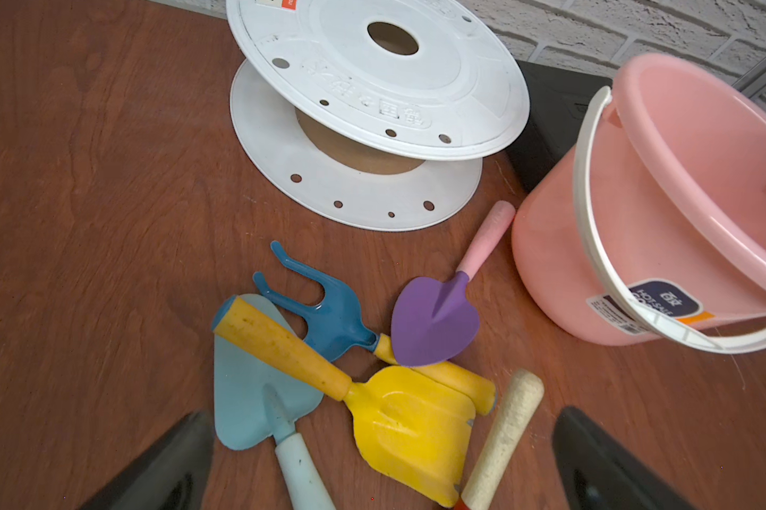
Say whether the yellow scoop at [411, 415] is left of the gripper.
1. No 2. Yes
1. No
Tell me whether the round pink plastic bucket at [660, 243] sits left of the fingers.
1. Yes 2. No
2. No
How far must the jaws travel forward to reach the level of the purple trowel?
1. 17.3 cm 2. 8.9 cm 3. 65.1 cm 4. 33.6 cm
1. 17.3 cm
Distance the end effector must still advance to draw level with the yellow scoop at [411, 415]?
1. 11.1 cm 2. 23.8 cm
1. 11.1 cm
left/right distance from the fingertips to the purple trowel
1. 4.5 cm to the right 2. 4.5 cm to the left
1. 4.5 cm to the right
